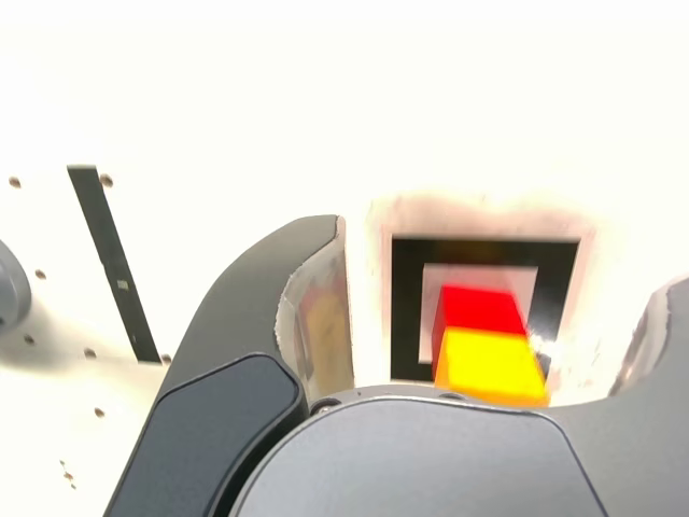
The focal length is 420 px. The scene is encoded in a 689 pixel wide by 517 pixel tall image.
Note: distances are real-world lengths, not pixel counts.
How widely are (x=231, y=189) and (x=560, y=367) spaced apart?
0.733ft

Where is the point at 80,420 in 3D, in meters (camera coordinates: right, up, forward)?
(-0.227, -0.141, 0.362)

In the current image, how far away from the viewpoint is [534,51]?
0.18 meters

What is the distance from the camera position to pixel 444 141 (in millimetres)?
206

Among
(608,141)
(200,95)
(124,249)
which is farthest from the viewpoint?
(124,249)

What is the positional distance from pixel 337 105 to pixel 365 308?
0.12 meters

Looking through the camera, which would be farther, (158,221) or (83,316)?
(83,316)

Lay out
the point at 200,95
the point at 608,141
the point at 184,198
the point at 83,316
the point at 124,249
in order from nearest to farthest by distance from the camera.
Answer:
the point at 608,141
the point at 200,95
the point at 184,198
the point at 124,249
the point at 83,316

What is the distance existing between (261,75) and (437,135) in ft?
0.30

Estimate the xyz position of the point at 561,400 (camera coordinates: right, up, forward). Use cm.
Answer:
(14.1, -9.0, 26.7)

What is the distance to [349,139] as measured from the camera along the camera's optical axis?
21.3cm

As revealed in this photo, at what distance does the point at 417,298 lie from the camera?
25.0 centimetres

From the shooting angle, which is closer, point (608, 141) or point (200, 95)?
point (608, 141)

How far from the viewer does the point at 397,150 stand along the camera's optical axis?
0.21m

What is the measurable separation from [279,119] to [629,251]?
193mm

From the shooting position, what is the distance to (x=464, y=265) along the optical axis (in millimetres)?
235

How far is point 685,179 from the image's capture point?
0.642 ft

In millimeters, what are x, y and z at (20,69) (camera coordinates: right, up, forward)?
(-173, 102, 225)

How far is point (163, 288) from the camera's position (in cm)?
27.7

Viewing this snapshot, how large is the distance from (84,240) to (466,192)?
23.8 centimetres

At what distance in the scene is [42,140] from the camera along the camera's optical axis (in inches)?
9.51

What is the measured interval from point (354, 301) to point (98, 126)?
0.18 metres

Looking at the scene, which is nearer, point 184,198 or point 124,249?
point 184,198
